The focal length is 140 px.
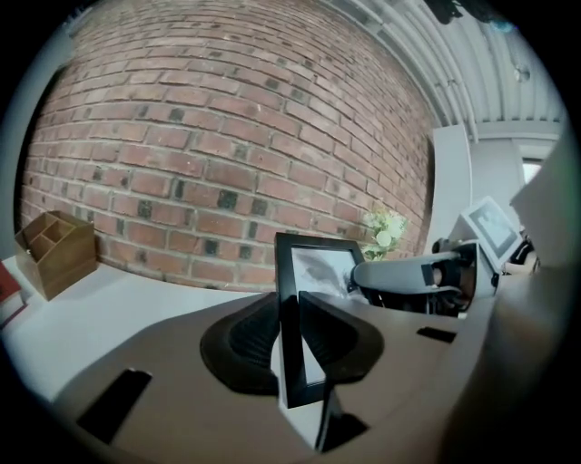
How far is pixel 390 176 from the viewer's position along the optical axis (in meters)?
0.495

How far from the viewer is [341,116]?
1.183 feet

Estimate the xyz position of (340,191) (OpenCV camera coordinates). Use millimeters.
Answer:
(164, -114, 402)

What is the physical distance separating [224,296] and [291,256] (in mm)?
268

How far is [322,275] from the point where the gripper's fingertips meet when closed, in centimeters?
3.2

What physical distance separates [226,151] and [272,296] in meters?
0.312

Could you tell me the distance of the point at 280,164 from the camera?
0.321 meters

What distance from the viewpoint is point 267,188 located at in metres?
0.320

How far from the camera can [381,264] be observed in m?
0.116

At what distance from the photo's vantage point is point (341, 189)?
402 millimetres

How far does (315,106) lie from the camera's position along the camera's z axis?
0.324 metres

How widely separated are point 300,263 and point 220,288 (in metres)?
0.291

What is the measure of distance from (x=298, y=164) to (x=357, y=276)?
306 millimetres

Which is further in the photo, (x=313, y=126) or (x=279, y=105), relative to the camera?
(x=313, y=126)

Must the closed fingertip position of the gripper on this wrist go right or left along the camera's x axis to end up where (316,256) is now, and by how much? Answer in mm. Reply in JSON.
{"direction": "right", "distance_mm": 19}

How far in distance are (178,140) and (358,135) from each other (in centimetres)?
53.6

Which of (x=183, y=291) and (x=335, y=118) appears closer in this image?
(x=183, y=291)

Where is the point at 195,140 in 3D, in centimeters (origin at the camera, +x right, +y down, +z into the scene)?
(-20.6, -19.7, 23.9)

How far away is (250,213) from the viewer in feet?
1.034

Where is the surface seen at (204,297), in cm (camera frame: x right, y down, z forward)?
(-18.9, 15.9, 26.4)

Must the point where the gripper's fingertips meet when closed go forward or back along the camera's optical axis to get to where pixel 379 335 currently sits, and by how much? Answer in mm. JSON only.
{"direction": "back", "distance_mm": 68}

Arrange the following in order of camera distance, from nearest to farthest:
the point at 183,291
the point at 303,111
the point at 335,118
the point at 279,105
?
1. the point at 183,291
2. the point at 279,105
3. the point at 303,111
4. the point at 335,118

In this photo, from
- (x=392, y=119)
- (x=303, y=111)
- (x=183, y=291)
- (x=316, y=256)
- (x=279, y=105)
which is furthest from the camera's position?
(x=392, y=119)

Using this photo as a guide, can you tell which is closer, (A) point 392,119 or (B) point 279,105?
(B) point 279,105

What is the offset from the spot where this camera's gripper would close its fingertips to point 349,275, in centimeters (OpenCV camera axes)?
(5.9, -0.3, 2.6)

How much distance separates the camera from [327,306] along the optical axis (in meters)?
0.076

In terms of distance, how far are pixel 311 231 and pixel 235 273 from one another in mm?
234
